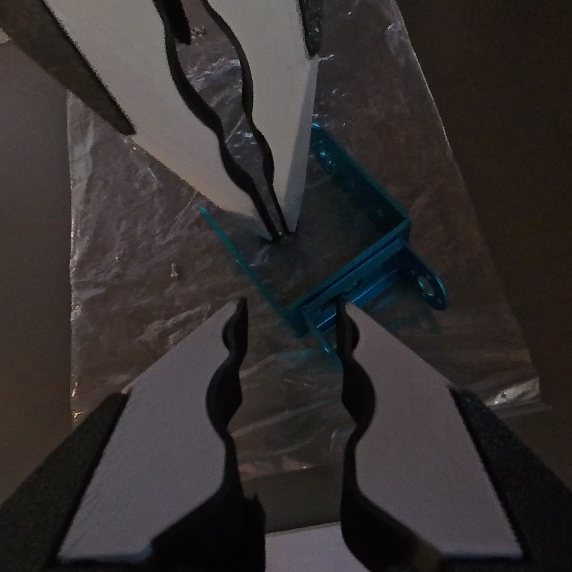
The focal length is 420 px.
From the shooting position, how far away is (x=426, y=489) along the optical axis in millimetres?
67

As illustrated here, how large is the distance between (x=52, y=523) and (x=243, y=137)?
0.598 feet

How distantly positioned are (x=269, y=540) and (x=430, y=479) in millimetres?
92

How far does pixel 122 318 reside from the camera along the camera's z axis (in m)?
0.186

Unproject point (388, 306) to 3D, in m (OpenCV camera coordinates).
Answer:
(0.040, 0.009, 0.162)

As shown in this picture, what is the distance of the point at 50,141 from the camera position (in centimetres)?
24.0

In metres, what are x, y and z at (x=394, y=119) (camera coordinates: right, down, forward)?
(0.048, -0.071, 0.196)

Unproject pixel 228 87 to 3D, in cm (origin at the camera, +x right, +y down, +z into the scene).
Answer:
(-2.7, -9.5, 22.6)

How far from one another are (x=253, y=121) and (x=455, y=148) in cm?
9.1

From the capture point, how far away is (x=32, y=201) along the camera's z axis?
0.741ft

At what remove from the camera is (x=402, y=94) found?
20.0cm

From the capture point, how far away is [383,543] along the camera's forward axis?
0.065 m

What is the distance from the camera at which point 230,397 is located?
100 mm

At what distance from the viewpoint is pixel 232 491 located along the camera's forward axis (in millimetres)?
68

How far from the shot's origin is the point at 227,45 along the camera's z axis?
23.8 cm
